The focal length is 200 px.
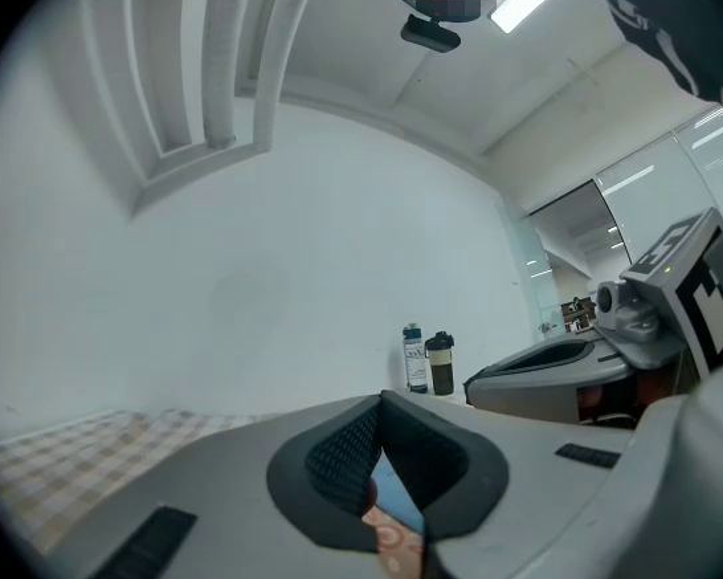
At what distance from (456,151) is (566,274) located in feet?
11.929

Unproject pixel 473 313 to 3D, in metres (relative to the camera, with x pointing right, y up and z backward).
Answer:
(0.644, -0.140, -1.038)

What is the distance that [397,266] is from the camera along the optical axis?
0.916 metres

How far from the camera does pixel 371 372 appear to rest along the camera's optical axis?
0.728 metres

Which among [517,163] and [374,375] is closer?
[374,375]

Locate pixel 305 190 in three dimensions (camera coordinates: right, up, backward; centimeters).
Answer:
(-26.3, 45.1, -84.8)

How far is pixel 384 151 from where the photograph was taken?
116.1 centimetres

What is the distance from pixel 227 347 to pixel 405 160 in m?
1.455

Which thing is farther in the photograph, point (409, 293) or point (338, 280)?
point (409, 293)

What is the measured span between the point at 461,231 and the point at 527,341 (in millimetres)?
1021

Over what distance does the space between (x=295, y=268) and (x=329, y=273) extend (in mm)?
128

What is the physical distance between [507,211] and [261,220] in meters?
2.263

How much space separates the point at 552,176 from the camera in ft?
5.212

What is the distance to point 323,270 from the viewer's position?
77.4 centimetres

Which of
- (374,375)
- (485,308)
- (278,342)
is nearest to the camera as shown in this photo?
(278,342)

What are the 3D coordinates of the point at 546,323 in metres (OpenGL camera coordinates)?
(1.710, -0.327, -1.392)

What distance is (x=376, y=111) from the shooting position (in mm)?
1547

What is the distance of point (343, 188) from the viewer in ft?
3.055

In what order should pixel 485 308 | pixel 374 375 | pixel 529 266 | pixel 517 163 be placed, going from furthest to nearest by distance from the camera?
pixel 517 163 → pixel 529 266 → pixel 485 308 → pixel 374 375

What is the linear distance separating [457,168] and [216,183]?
181.0cm

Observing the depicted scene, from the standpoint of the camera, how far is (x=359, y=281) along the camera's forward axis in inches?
32.25

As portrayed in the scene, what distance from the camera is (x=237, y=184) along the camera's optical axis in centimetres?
73.7

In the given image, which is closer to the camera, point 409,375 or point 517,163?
point 409,375
